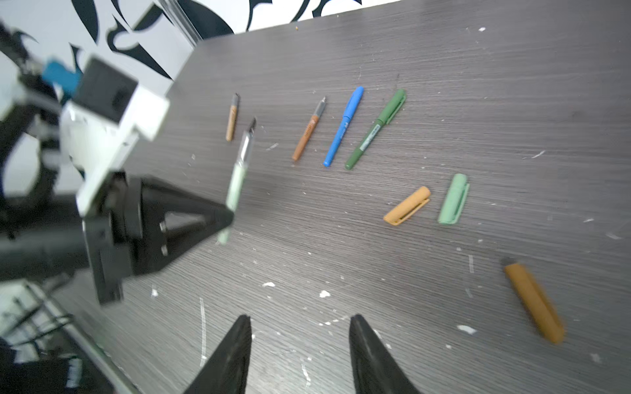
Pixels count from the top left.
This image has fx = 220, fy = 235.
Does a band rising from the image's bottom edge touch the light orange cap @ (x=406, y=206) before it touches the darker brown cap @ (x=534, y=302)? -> No
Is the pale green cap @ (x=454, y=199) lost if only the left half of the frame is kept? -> Yes
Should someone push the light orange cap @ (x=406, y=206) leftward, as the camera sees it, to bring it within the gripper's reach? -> Yes
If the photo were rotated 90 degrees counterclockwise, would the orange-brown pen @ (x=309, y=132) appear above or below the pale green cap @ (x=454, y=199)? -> Below
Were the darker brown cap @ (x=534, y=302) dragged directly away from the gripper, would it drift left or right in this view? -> Right
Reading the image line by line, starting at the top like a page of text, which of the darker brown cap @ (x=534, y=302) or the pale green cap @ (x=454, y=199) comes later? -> The darker brown cap
